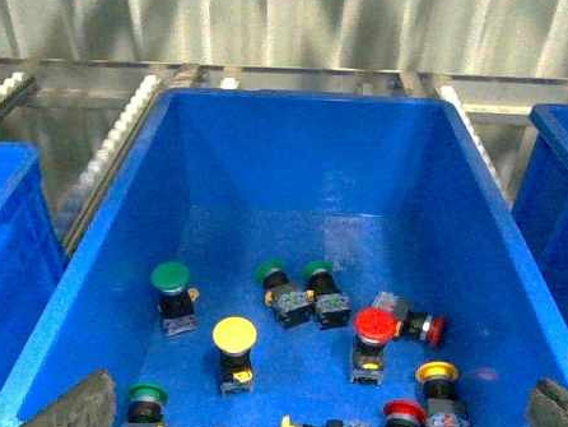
Query: If the yellow button @ column 234, row 335 were stacked directly on top of the red button @ column 373, row 326, which way would the yellow button @ column 234, row 335 have to shift sideways in the image: left or right?
A: left
B: right
Result: B
Query: If the red button @ column 373, row 326 slid steadily rightward across the picture while the yellow button @ column 234, row 335 stayed put, would their side-to-side gap shrink at first?
A: no
B: yes
Result: A
